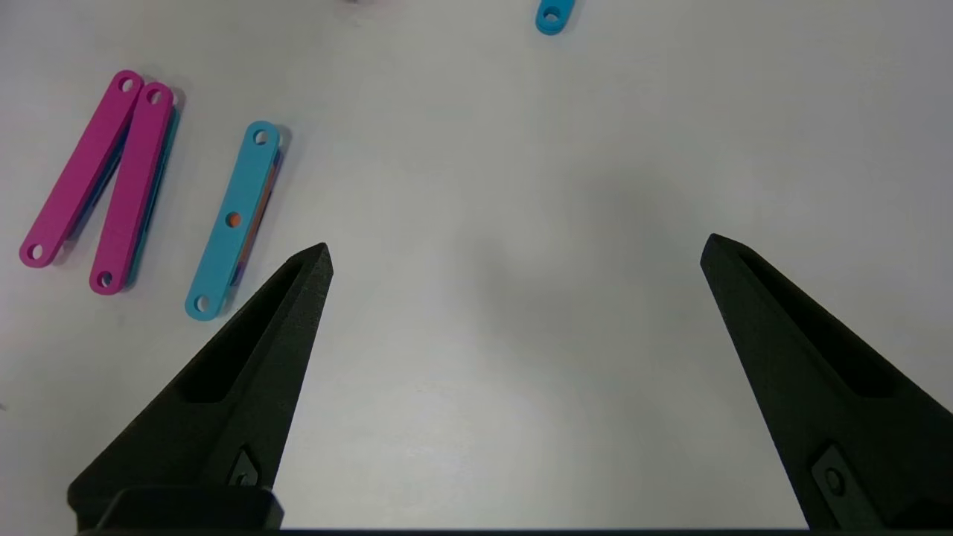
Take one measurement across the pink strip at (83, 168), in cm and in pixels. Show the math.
Actual size ≈ 12.8 cm
Edge pixels: (30, 266), (136, 74)
Size in the image = sqrt((136 - 30)^2 + (266 - 74)^2) = 219 px
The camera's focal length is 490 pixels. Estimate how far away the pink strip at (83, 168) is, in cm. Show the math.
Depth = focal length * actual size / size in the image = 490 * 12.8 / 219 = 28.6 cm
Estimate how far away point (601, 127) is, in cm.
27.7
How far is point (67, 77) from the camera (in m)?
0.306
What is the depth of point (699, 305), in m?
0.258
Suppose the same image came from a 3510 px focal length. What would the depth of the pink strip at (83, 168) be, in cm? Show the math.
Depth = focal length * actual size / size in the image = 3510 * 12.8 / 219 = 205.2 cm
